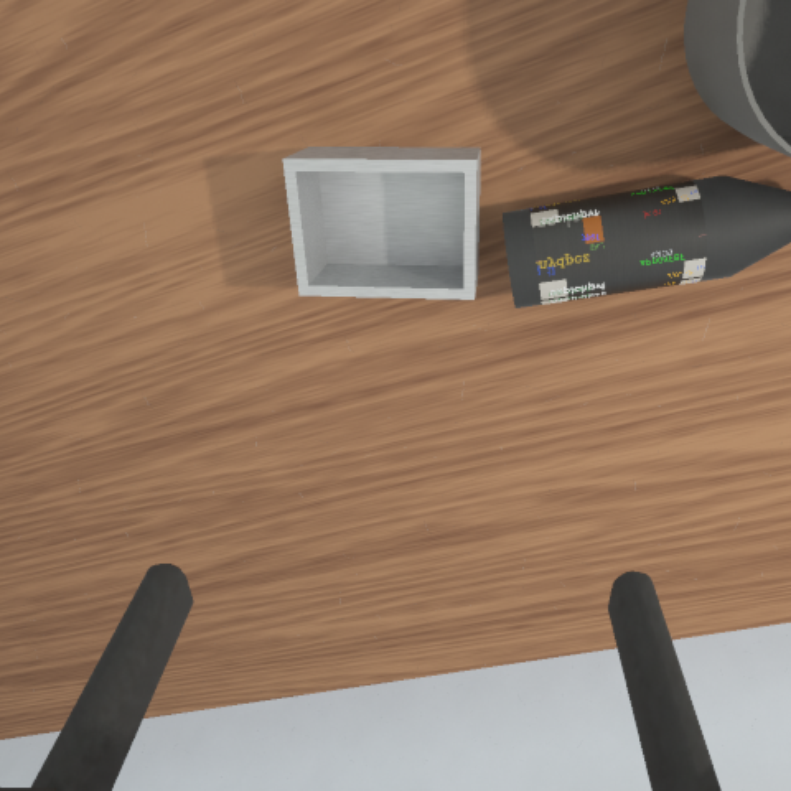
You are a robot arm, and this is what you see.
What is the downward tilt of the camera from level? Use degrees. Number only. 60
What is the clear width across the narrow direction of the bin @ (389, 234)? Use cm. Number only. 6.1
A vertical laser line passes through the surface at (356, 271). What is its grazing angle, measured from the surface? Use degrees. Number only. 1
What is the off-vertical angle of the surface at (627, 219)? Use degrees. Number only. 49
